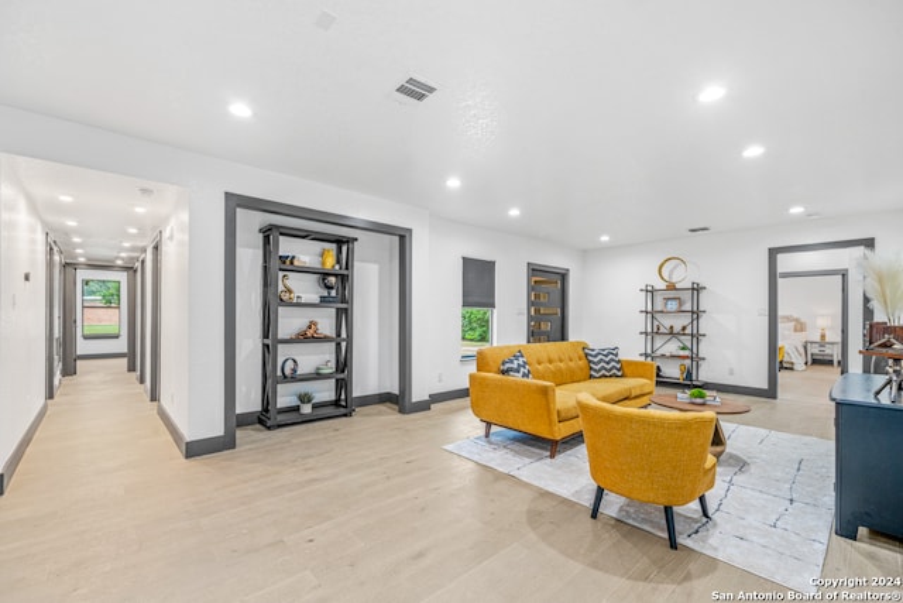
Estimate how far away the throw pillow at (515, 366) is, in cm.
425.0
